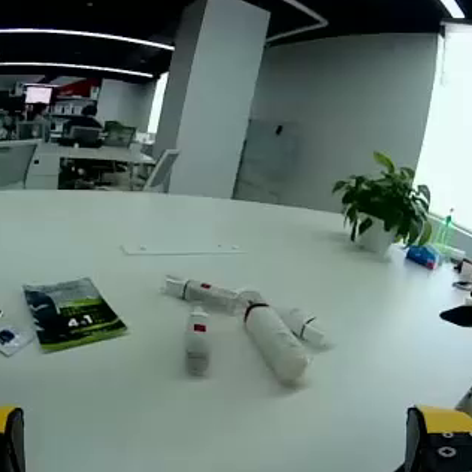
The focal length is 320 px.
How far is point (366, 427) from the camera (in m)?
0.31
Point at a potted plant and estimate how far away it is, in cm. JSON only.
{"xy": [383, 208], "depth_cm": 97.3}
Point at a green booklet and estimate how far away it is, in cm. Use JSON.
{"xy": [70, 312], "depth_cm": 40.5}
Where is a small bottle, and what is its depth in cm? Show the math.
Pixel: (214, 297)
Edge pixels: (166, 283), (234, 304)
Apparent span = sqrt((234 - 166)^2 + (304 - 283)^2) = 71 px
Actual span ≈ 11.8 cm
Distance = focal length * actual span / apparent span = 320 * 11.8 / 71 = 53.2 cm
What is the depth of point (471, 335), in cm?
58.5
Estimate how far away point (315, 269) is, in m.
0.78
